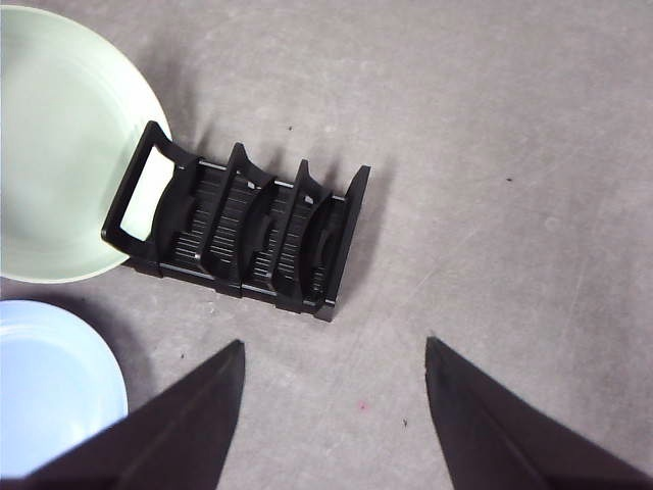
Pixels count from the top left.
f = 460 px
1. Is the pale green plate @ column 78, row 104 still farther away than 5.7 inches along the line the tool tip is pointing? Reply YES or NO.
YES.
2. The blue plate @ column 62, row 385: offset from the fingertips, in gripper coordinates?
Left: 8.6 inches, down: 6.7 inches, forward: 7.9 inches.
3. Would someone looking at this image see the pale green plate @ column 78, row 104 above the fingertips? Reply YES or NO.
YES.
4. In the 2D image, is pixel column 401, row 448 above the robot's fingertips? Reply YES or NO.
NO.
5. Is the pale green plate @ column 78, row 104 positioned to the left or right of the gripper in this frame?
Left.
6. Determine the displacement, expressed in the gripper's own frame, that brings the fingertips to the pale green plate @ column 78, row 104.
Left: 8.3 inches, up: 1.6 inches, forward: 11.5 inches.
